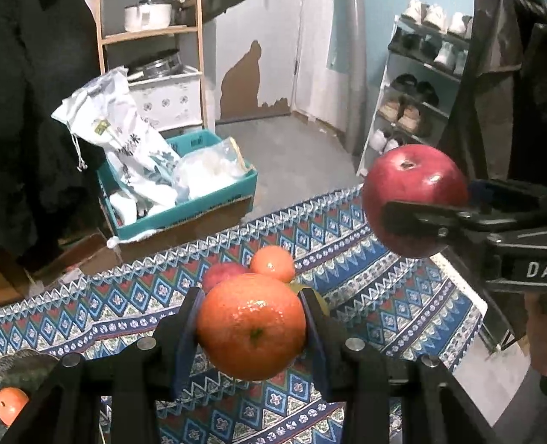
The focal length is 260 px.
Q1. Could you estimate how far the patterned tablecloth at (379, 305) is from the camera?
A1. Approximately 39.2 centimetres.

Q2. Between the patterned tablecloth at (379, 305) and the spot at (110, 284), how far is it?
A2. ~42.2 centimetres

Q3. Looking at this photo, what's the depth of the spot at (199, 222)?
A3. I'd say 57.9 centimetres.

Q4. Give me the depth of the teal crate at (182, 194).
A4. Its depth is about 57.0 centimetres.

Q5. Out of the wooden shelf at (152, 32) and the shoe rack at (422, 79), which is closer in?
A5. Should be the wooden shelf.

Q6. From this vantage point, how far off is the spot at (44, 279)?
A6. The spot at (44, 279) sits about 55.6 centimetres away.

